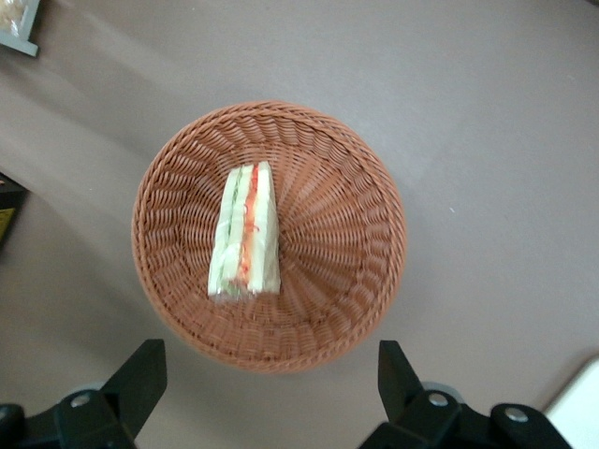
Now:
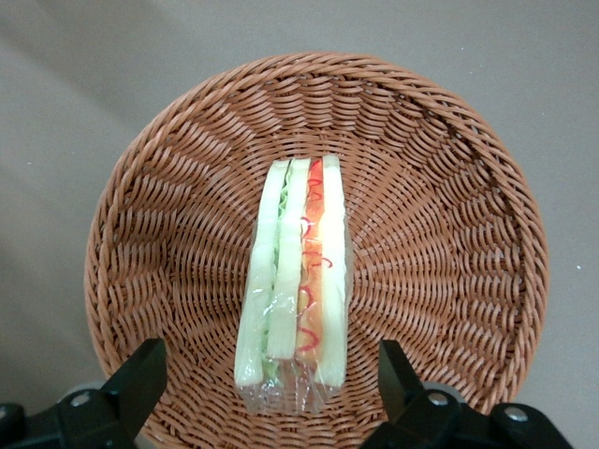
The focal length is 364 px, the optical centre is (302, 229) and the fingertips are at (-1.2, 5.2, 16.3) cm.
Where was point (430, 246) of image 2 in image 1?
[340, 209]
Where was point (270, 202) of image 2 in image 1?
[228, 196]
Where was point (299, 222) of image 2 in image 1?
[243, 207]
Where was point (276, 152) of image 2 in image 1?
[234, 161]
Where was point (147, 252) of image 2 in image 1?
[166, 234]
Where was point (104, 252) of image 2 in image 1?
[141, 237]
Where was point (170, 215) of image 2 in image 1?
[177, 210]
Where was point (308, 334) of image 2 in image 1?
[242, 267]
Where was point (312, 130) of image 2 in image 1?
[254, 144]
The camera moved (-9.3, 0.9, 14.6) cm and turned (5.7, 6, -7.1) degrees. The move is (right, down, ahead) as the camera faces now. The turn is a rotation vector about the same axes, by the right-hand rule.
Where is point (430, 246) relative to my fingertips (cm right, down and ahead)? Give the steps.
Same point in image 1: (340, 209)
Lens distortion: small
With the camera's turn undone = (340, 209) rotated by (-5.7, -6, 7.1) degrees = (302, 248)
Shift in x = 302 − 430 = -128 px
Pixels from centre = 302 − 302 = 0 px
Depth = (focal length × move right − pixels from centre × move ahead) / shift = (364 × (-9.3) − 0 × 14.6) / (-128) = (-3385.2 − 0) / (-128) = -3385.2 / (-128) = 26.4 cm
Right of the camera = (x − centre x) × depth / focal length = (430 − 302) × 26.4 / 364 = 9.3 cm
Down from the camera = (y − centre y) × depth / focal length = (246 − 229) × 26.4 / 364 = 1.2 cm
From the fingertips = (right, down, depth) − fingertips = (9.3, 1.2, 26.4) − (-1.2, 5.2, 16.3) = (10.5, -4.0, 10.1) cm
If I closed now, would that point be between the fingertips? no
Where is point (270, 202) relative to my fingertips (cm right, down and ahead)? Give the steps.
Same point in image 1: (228, 196)
Lens distortion: small
With the camera's turn undone = (228, 196) rotated by (-5.7, -6, 7.1) degrees = (190, 220)
Shift in x = 190 − 270 = -80 px
Pixels from centre = 190 − 302 = -112 px
Depth = (focal length × move right − pixels from centre × move ahead) / shift = (364 × (-9.3) − (-112) × 14.6) / (-80) = (-3385.2 − (-1635.2)) / (-80) = -1750 / (-80) = 21.9 cm
Right of the camera = (x − centre x) × depth / focal length = (270 − 302) × 21.9 / 364 = -1.9 cm
Down from the camera = (y − centre y) × depth / focal length = (202 − 229) × 21.9 / 364 = -1.6 cm
From the fingertips = (right, down, depth) − fingertips = (-1.9, -1.6, 21.9) − (-1.2, 5.2, 16.3) = (-0.7, -6.8, 5.6) cm
If I closed now, would that point be between the fingertips? no
